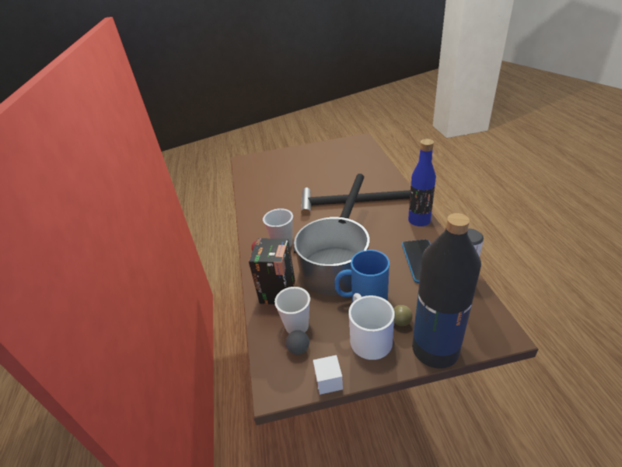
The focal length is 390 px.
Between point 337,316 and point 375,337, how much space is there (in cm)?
14.6

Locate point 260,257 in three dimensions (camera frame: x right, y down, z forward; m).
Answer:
(-0.106, 0.049, 0.815)

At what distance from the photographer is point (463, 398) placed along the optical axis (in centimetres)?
138.4

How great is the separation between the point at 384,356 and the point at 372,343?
0.057 m

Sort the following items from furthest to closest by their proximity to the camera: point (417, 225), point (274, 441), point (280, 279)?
point (274, 441)
point (417, 225)
point (280, 279)

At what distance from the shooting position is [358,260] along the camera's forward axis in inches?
32.81

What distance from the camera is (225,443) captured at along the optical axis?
1.341 metres

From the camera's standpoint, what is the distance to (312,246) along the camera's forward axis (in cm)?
98.8

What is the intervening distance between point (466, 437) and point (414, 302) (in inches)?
28.78

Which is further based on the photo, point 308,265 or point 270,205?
point 270,205

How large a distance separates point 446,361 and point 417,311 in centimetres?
11.6

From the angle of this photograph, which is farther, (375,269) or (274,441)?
(274,441)

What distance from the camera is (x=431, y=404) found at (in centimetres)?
137.9

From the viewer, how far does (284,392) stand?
2.350 feet

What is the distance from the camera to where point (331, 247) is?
1.011 meters

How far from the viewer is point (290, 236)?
101.1 cm

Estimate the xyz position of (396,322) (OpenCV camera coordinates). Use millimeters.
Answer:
(172, 179, 788)

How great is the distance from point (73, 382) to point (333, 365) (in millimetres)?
411

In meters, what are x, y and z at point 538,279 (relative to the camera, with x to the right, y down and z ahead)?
(1.030, 0.210, 1.778)

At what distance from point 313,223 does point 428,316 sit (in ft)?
1.276

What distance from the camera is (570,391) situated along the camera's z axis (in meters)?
1.369

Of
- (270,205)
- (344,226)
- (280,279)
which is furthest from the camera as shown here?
(270,205)

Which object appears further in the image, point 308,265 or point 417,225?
point 417,225
